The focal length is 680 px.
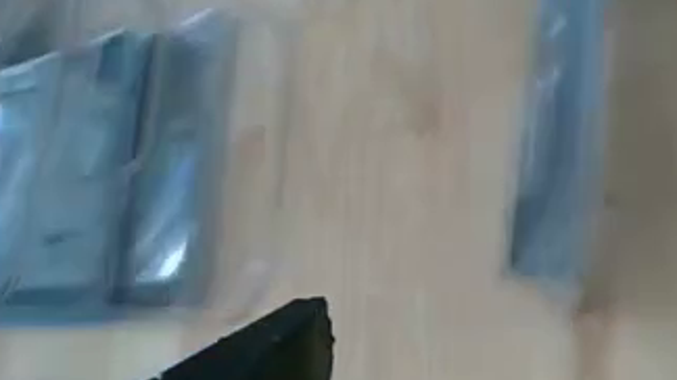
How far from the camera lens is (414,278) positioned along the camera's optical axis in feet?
0.811

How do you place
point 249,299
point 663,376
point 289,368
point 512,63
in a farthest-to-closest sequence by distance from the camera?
point 249,299, point 512,63, point 663,376, point 289,368

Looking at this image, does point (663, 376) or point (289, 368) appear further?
point (663, 376)

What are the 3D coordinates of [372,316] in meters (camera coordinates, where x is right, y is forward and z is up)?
(0.014, 0.256, -0.047)

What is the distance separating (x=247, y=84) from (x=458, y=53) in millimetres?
115

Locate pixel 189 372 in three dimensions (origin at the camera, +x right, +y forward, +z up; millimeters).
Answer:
(-16, 81, -21)

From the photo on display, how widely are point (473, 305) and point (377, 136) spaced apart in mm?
82

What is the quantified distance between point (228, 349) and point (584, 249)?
149 mm

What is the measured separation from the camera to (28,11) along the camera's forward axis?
0.434 metres

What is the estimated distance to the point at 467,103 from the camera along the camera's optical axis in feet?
0.817

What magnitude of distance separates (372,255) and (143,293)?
0.132 m

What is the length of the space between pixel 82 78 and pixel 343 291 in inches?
8.38

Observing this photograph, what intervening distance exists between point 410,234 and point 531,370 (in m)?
0.069

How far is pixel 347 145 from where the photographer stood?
284mm

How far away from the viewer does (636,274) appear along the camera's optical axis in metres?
0.193

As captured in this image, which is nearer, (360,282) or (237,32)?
(360,282)

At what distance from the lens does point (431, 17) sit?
0.887ft

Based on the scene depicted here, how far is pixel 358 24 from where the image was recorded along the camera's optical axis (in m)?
0.296

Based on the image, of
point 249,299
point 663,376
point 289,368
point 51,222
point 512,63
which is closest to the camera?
point 289,368

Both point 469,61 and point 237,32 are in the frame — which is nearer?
point 469,61

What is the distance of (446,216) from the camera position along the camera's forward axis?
0.244 m

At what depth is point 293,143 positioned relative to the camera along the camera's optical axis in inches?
12.02

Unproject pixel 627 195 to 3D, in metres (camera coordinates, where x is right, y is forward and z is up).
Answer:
(0.091, 0.200, -0.002)
